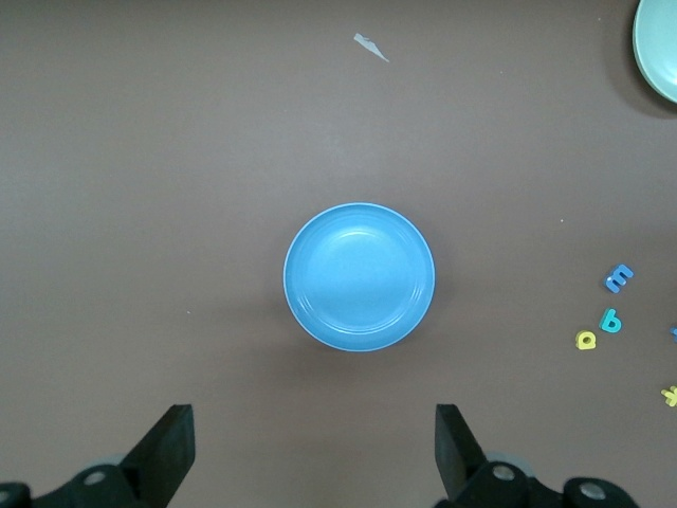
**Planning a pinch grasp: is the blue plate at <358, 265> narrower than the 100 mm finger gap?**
No.

